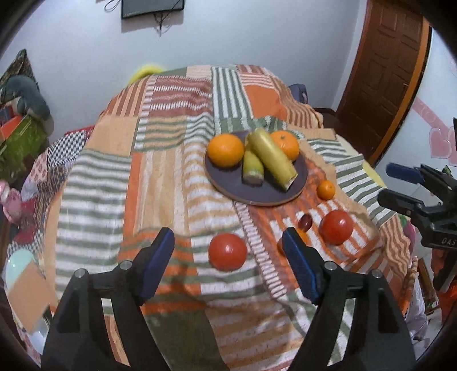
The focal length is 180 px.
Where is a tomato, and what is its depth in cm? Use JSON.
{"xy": [227, 251], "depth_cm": 18.3}
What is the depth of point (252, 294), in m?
0.172
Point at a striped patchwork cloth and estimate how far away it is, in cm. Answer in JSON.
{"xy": [137, 178], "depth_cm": 28.7}
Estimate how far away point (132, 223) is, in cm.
22.8
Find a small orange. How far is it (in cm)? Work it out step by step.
Pixel: (226, 148)
Endpoints: (213, 137), (238, 162)
Apparent size = sqrt((238 - 213)^2 + (162 - 137)^2) = 35 px
Actual size ≈ 6.1 cm
Distance = focal length * actual size / apparent size = 180 * 6.1 / 35 = 31.4 cm
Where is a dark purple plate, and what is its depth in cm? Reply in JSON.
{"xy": [227, 182], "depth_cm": 28.7}
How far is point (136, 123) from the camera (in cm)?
35.6
